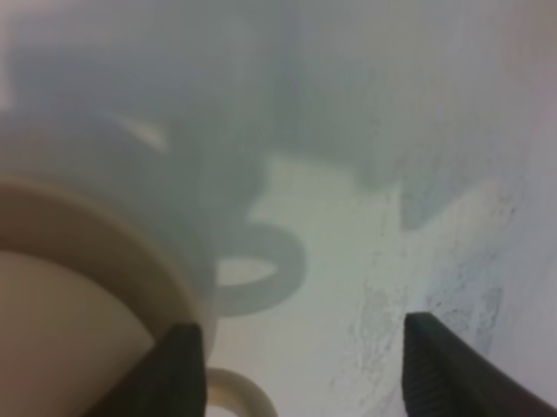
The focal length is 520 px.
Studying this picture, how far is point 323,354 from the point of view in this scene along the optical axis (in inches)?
6.62

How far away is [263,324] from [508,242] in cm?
7.7

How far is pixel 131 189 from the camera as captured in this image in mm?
142

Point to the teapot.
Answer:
[52, 340]

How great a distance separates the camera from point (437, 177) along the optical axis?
0.146 metres

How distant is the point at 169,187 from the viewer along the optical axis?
0.468 ft

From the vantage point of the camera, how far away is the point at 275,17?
12.9 centimetres

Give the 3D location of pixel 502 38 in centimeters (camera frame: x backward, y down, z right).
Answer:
(-13.3, -4.4, 5.7)

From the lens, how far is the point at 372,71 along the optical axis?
0.135 m

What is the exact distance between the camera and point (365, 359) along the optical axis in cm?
16.9

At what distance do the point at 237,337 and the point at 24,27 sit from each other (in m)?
0.103

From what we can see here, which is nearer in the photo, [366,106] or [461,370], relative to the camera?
[461,370]

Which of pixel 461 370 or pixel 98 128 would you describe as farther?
pixel 98 128

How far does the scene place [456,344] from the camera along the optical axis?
0.328ft

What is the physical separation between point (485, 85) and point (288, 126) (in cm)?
5.2

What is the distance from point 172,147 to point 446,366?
0.086m

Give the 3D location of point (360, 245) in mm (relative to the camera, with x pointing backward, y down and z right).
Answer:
(-153, 10, 24)
